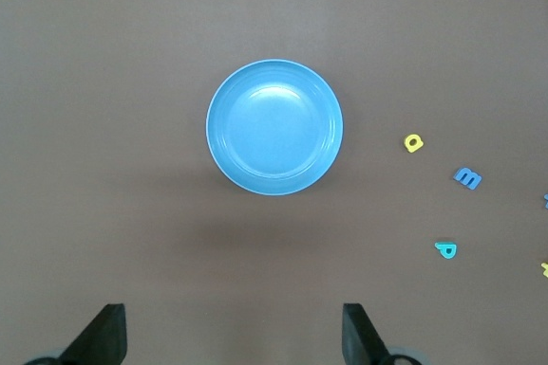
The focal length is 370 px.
**The blue plate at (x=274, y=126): how far above or below the gripper axis, as the wrist camera sees it? (in inches) Digits only. Use signs: + is up.**
+3.8

**From the wrist camera, does the blue plate show up left or right of the gripper?**
right

**Ignoring left-right and up-down, how far ahead of the fingers along the tool axis is the blue plate? (in inches) Digits only.**
15.6

